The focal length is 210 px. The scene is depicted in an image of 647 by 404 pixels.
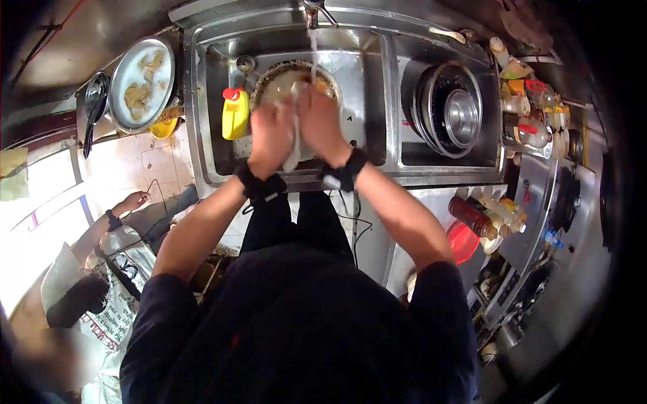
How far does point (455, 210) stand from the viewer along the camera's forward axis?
580mm

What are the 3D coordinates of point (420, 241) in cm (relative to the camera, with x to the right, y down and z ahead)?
(18.6, 6.5, 28.1)

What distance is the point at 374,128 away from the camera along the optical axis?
66.5 centimetres

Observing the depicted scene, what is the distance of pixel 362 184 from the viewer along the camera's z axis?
29.7 cm

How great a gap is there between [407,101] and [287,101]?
0.590m

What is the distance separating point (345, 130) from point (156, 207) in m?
0.865

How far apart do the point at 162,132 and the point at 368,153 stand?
1.133m

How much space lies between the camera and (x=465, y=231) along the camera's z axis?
626 mm

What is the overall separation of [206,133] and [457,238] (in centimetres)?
95.2

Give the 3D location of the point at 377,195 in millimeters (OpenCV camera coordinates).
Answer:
(115, -8, 297)

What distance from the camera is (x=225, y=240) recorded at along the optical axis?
4.914 ft

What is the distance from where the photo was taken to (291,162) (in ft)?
1.051

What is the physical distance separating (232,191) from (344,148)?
0.178 m

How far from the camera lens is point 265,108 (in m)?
0.286

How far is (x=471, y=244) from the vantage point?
0.637 metres

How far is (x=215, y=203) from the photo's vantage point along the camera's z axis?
299mm

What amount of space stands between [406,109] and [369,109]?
15.6cm

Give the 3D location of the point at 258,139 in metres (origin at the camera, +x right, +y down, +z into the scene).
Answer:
(-0.063, -0.090, 0.293)
